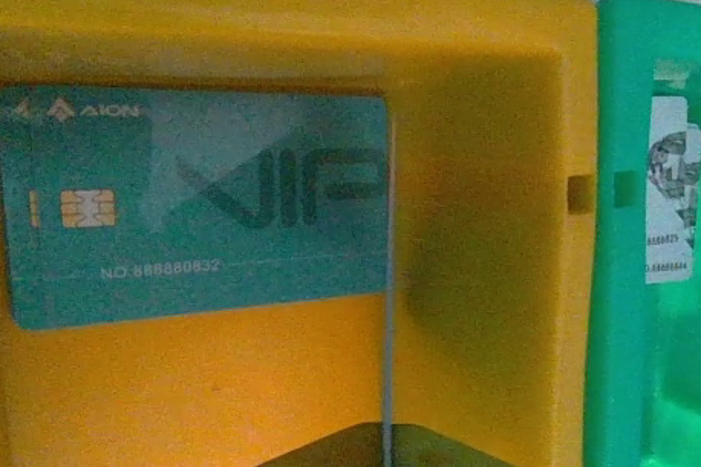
how wide the teal VIP card at pixel (153, 202) is? -> ~53 mm.
What distance separates the teal VIP card at pixel (153, 202) from the camera? -> ~140 mm.
Please tell me the depth of the yellow plastic bin at pixel (84, 431) as seen from the camera. -> ~148 mm.
What's the overall length of the teal VIP card at pixel (153, 202)? -> ~91 mm.
